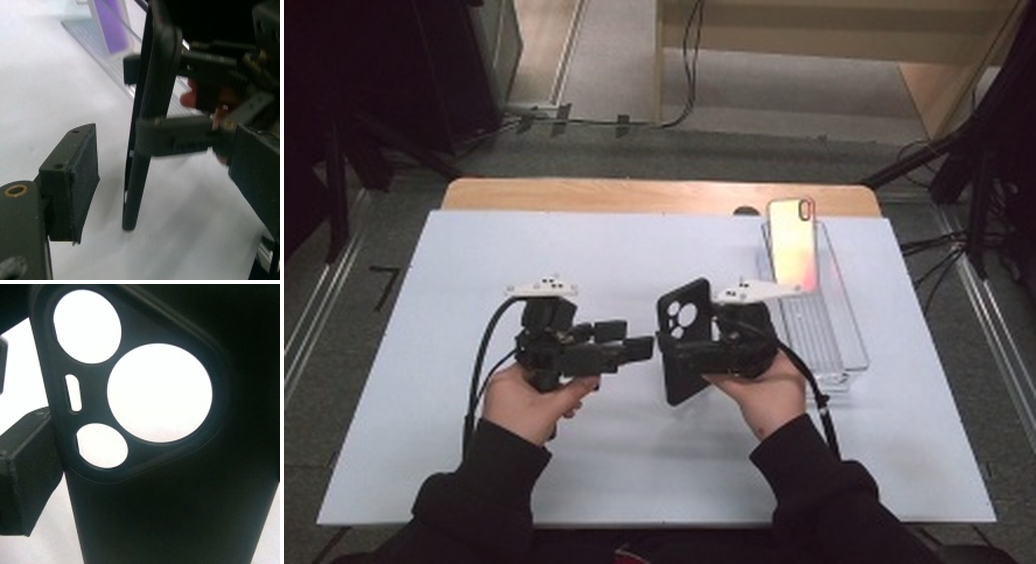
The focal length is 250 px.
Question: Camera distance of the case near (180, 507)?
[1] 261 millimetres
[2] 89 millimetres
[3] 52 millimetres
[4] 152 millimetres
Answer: 2

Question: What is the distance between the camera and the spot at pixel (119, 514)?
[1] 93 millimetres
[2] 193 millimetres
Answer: 1

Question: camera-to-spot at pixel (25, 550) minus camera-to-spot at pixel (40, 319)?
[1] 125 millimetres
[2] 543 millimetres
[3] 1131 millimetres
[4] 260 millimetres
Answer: 1

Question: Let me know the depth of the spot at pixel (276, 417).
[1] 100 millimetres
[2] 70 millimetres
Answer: 2

